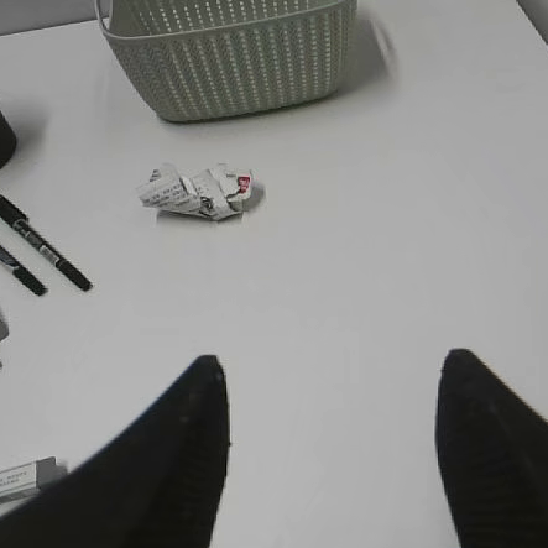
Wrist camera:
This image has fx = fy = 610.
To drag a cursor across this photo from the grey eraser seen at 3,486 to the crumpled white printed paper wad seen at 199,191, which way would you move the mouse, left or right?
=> right
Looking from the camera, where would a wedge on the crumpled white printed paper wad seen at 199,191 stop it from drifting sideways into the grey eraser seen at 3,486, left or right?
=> left
